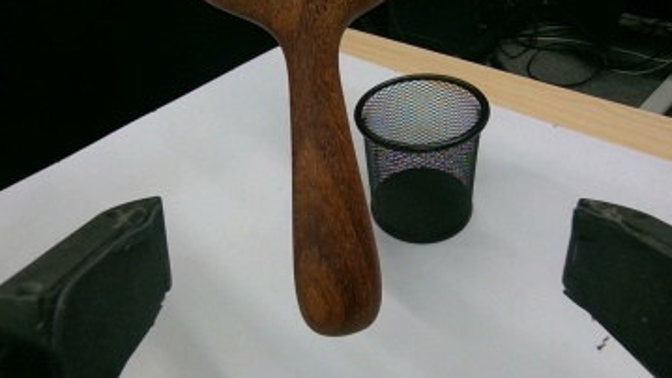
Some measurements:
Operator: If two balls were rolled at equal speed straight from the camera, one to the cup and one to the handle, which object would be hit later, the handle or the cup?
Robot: The cup
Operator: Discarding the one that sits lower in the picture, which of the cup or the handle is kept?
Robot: The cup
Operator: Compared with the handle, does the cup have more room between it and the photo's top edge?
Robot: No
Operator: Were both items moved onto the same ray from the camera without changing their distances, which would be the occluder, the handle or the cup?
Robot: The handle
